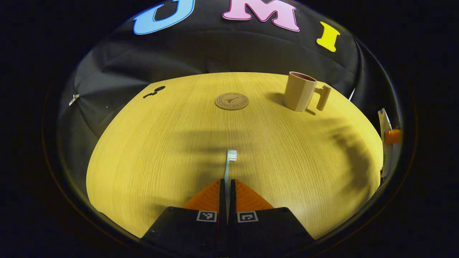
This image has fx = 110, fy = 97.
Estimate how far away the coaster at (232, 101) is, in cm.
30.1
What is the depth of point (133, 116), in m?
0.275
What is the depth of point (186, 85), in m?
0.407
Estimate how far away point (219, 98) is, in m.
0.315
